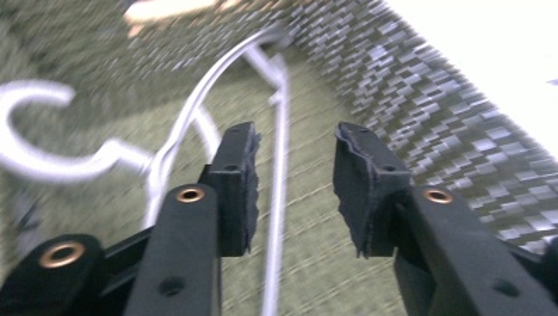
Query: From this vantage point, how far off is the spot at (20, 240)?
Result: 0.160 metres
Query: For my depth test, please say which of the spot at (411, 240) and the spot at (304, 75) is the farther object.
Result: the spot at (304, 75)
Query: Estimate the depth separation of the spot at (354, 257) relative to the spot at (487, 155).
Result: 0.059 metres
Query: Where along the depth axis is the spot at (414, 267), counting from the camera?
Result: 0.074 metres
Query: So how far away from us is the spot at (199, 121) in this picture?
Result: 0.298 metres
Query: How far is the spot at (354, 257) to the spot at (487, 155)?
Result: 0.120 metres
